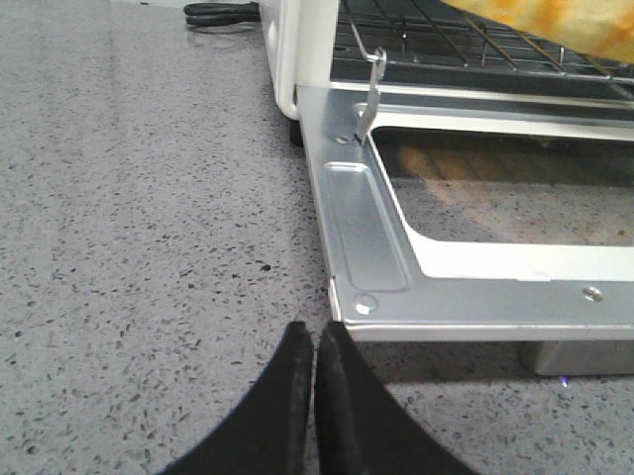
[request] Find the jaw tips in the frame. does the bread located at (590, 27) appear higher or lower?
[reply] In the frame, the bread located at (590, 27) appears higher than the jaw tips.
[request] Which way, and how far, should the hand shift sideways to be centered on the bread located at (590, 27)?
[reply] It's 0.130 metres to the right.
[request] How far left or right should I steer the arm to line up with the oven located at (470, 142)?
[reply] Close to 0.099 metres to the right.
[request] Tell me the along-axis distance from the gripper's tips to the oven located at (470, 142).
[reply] 0.207 metres ahead.
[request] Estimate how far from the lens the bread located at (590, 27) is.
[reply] 0.230 metres.
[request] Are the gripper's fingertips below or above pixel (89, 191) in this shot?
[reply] In the shot, the gripper's fingertips are below pixel (89, 191).
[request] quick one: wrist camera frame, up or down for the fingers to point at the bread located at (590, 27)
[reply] Should be up.
